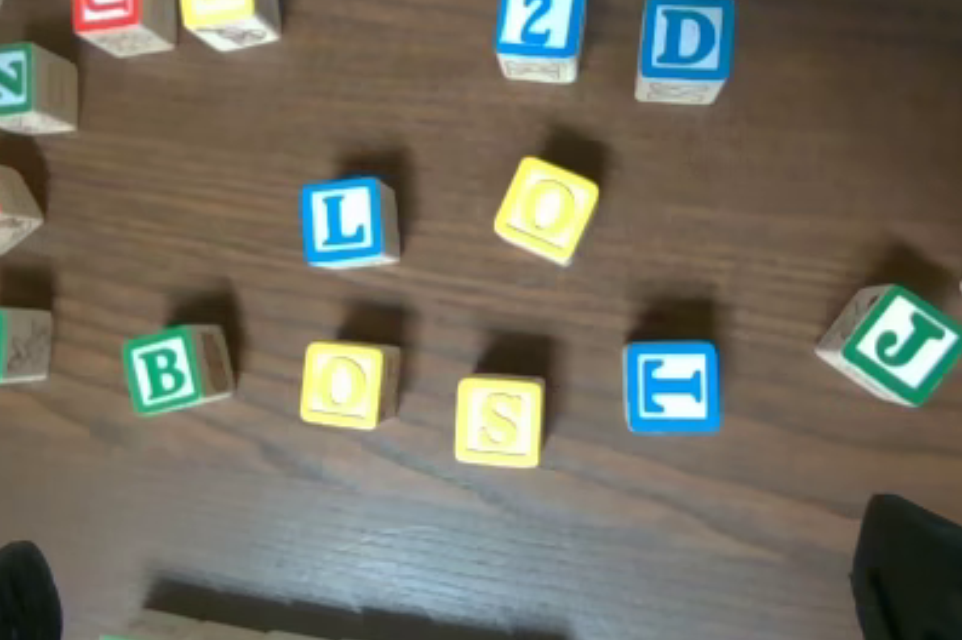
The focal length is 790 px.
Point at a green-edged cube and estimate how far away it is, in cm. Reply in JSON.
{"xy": [892, 343], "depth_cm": 25.7}
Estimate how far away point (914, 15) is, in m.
0.287
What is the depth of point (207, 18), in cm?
30.8
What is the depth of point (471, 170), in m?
0.317
